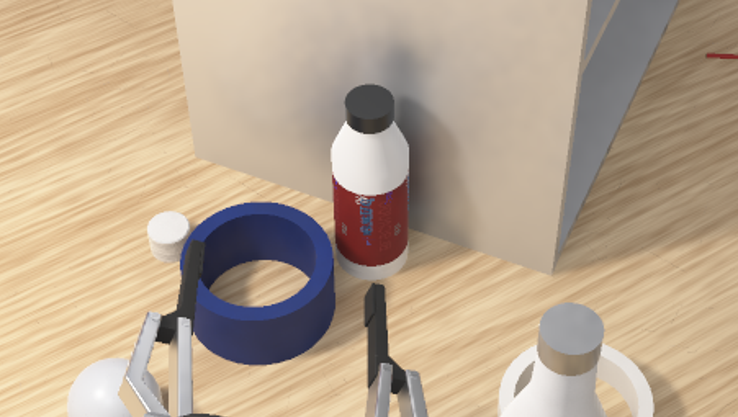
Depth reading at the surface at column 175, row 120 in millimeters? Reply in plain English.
Looks like 1107 millimeters.

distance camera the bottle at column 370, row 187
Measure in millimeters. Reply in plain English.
Depth: 936 millimeters.

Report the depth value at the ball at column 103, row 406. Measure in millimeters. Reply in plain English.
It's 883 millimeters away.

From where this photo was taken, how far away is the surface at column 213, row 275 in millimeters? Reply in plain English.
It's 1003 millimeters away.

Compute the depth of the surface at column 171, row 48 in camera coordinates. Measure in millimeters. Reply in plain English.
It's roughly 1157 millimeters from the lens.

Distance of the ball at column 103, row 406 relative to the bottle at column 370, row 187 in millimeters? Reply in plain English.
It's about 209 millimeters.

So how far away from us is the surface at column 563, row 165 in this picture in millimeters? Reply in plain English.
Close to 926 millimeters.

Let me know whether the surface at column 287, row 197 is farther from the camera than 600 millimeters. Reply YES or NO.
YES

